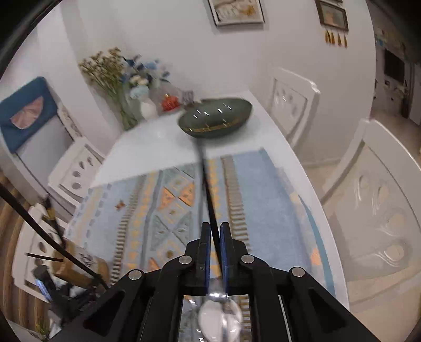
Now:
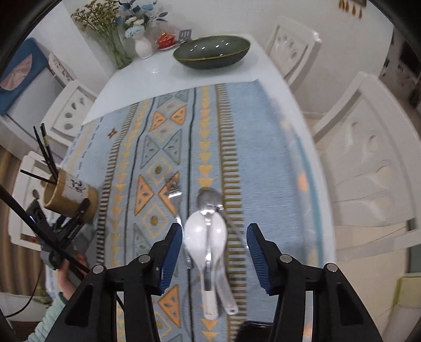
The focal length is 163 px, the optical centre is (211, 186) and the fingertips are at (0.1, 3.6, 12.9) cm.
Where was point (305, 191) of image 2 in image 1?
[318, 267]
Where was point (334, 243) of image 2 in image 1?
[348, 299]
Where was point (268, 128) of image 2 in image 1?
[277, 204]
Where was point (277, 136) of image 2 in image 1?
[287, 213]
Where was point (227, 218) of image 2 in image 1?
[241, 303]
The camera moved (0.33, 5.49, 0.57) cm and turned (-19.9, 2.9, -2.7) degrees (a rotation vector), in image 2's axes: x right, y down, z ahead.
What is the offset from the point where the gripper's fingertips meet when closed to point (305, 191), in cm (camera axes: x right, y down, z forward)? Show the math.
Same point in image 1: (318, 267)
Lens distortion: too large to triangulate
Depth by eye ≈ 24.0 cm
Right of the camera ≈ 15.8 cm
Down from the camera ≈ 0.9 cm
Offset = (right, down, depth) - fingertips = (15.8, 0.9, 24.0) - (0.1, 3.6, 12.9) = (15.7, -2.7, 11.1) cm
Between the fingers? no
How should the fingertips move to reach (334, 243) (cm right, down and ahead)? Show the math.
Same point in image 1: (348, 299)
Lens distortion: too large to triangulate
Depth by eye ≈ 20.9 cm
Right of the camera ≈ 21.4 cm
Down from the camera ≈ 9.8 cm
Offset = (right, down, depth) - fingertips = (21.4, 9.8, 20.9) - (0.1, 3.6, 12.9) = (21.3, 6.2, 8.0) cm
Between the fingers? no
